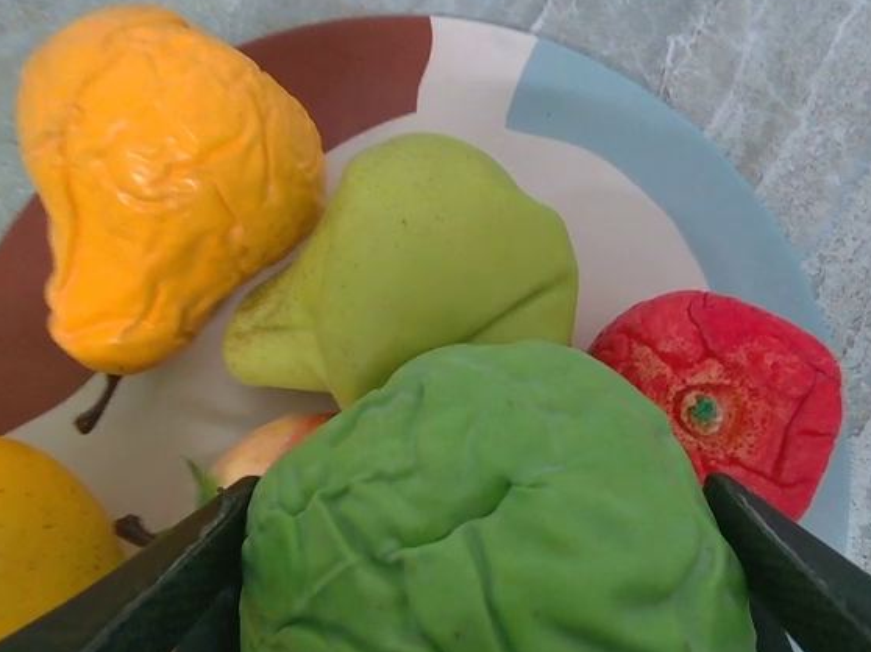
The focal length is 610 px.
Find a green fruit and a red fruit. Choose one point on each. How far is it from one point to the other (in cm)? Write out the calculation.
Green fruit: pixel (503, 504), depth ~ 6.3 cm
Red fruit: pixel (745, 386), depth ~ 12.0 cm
Gap in the image plane ~ 5.1 cm
Depth gap = 12.0 - 6.3 = 5.7 cm
Distance = sqrt(gap in the image plane**2 + depth gap**2) = sqrt(5.1**2 + 5.7**2) = 7.6 cm
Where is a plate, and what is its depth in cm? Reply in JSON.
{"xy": [662, 216], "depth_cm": 19.1}
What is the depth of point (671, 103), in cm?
20.5
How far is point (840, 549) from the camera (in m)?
0.17
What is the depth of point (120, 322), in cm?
13.9
